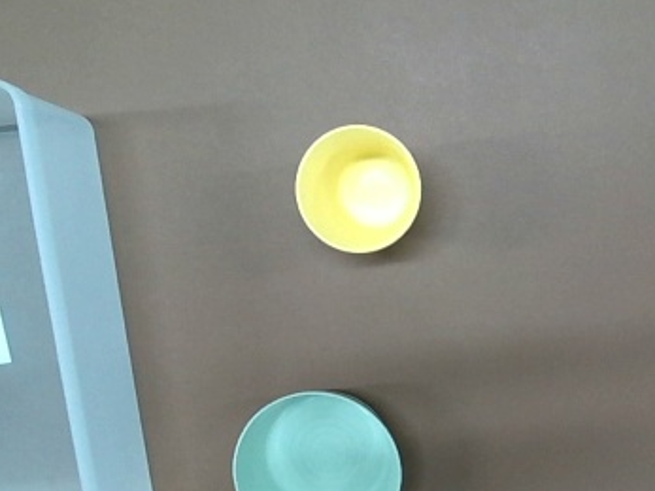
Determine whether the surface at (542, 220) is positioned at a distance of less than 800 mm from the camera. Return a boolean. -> true
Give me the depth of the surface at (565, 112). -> 50.4 cm
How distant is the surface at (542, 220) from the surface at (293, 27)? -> 22.0 cm
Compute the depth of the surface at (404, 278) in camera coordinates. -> 53.3 cm
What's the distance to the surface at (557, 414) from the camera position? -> 52.0 cm
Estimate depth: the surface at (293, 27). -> 53.4 cm
